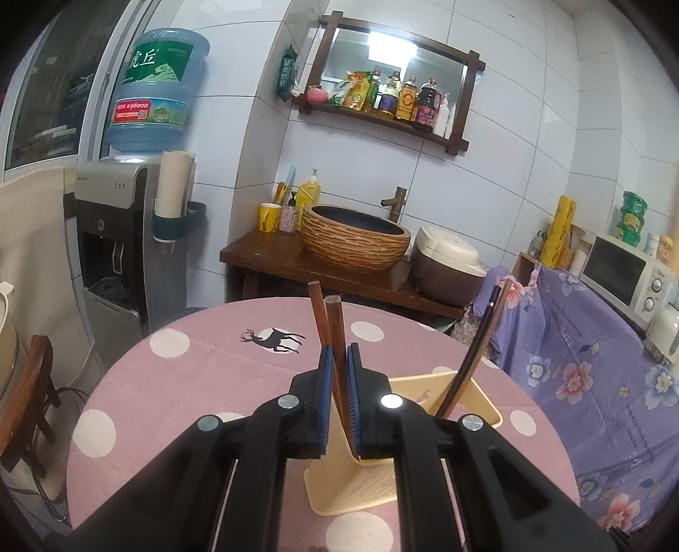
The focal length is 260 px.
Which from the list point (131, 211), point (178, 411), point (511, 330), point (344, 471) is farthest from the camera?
point (511, 330)

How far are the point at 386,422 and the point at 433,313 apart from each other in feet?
2.513

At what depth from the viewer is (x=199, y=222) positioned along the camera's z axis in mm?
675

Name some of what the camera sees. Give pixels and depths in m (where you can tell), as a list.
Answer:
- purple floral cover (594, 361)
- woven basin (357, 238): 0.733 m
- rice cooker (449, 263): 0.689 m
- chair (34, 382)
- water dispenser (126, 221)
- cream perforated utensil holder (445, 380): 0.219 m

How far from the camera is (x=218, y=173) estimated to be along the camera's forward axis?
696 millimetres

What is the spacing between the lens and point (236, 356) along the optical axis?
0.375m

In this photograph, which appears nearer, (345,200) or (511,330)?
(511,330)

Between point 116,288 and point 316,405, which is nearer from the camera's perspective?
point 316,405

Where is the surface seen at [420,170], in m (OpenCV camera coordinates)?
(0.356, -0.502, 1.032)

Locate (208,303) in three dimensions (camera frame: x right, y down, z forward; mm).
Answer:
(-493, 69, 888)

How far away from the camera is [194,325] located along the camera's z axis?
1.331 ft

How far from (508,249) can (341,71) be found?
3.903 feet

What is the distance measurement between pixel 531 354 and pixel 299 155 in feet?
4.213

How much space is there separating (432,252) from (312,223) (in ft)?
1.215

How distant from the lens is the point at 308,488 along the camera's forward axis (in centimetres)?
21.4

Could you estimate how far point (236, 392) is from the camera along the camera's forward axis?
31.4cm

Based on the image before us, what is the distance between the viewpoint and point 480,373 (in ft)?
1.565

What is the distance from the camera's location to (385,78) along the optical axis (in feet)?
2.757
